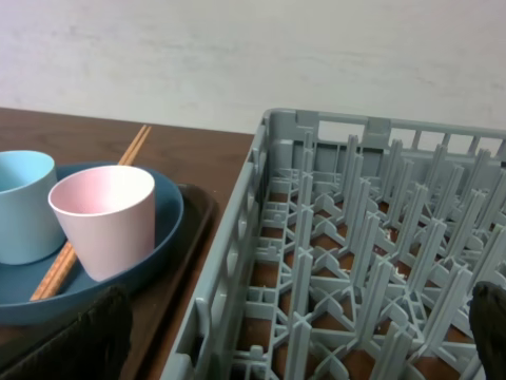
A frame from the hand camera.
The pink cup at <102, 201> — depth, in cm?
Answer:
The depth is 30.6 centimeters.
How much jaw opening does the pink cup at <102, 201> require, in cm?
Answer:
It measures about 7.1 centimeters.
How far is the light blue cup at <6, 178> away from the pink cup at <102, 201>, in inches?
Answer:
roughly 3.7 inches
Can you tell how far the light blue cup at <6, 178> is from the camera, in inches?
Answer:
I'd estimate 12.2 inches.
